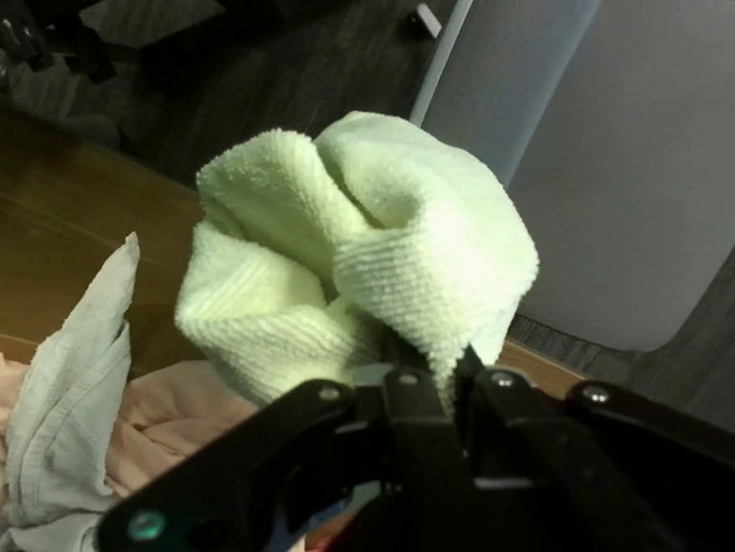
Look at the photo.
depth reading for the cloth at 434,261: 13.6 cm
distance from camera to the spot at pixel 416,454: 9.5 cm
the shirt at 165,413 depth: 46.9 cm
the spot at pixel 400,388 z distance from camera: 12.4 cm
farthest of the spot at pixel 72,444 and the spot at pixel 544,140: the spot at pixel 544,140
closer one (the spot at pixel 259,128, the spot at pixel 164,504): the spot at pixel 164,504
